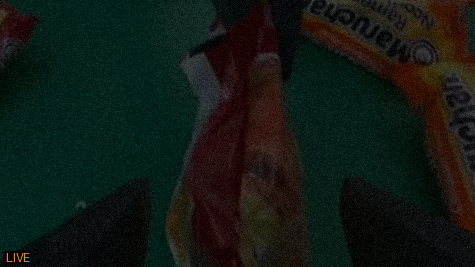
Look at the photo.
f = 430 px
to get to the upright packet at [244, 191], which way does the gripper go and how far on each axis 0.2 centimetres left, 0.8 centimetres up and 1.3 centimetres back
